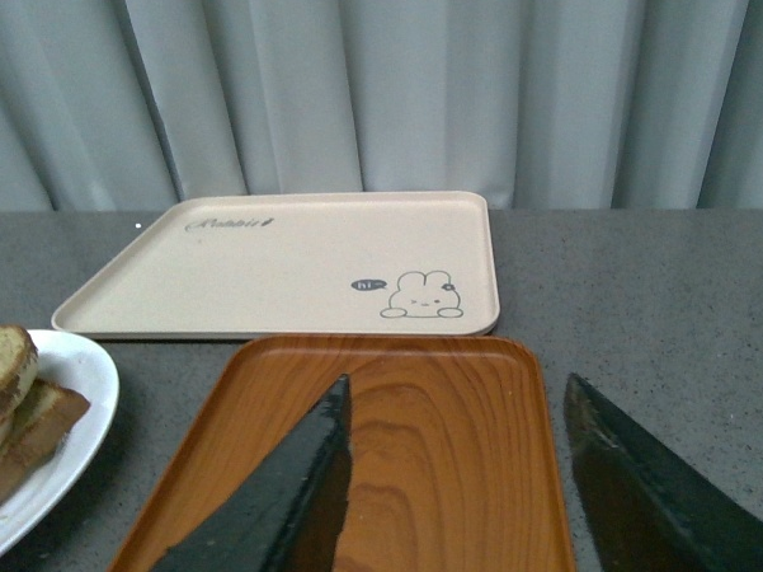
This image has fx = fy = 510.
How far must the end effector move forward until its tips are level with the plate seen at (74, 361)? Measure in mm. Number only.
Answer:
200
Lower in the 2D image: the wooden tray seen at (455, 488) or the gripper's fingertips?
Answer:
the wooden tray seen at (455, 488)
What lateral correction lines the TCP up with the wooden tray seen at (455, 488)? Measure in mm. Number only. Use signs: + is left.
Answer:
-19
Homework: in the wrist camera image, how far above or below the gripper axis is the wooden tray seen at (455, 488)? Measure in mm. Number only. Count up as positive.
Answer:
-180
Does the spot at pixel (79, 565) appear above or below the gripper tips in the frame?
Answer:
below
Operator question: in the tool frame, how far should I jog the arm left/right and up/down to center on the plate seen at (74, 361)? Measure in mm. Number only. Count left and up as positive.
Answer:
245, -163
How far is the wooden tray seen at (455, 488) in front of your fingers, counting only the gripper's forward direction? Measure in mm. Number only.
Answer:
111
